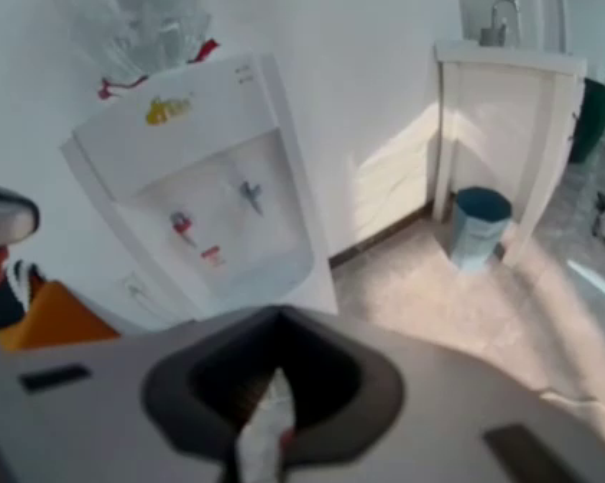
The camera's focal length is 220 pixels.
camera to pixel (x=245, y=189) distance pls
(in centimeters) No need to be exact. about 32cm
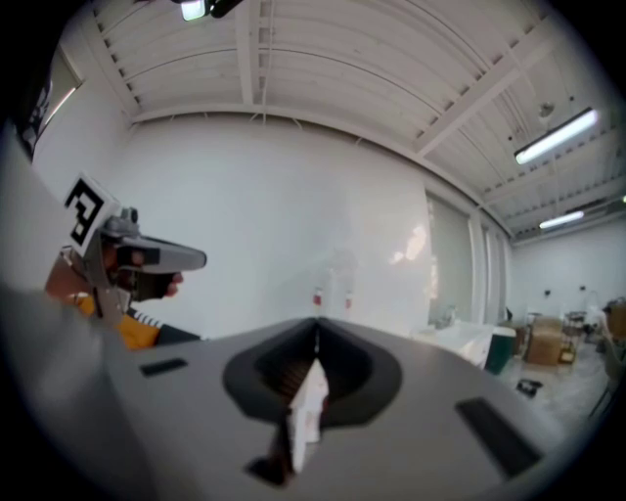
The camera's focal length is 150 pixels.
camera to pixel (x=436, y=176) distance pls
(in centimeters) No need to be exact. about 166cm
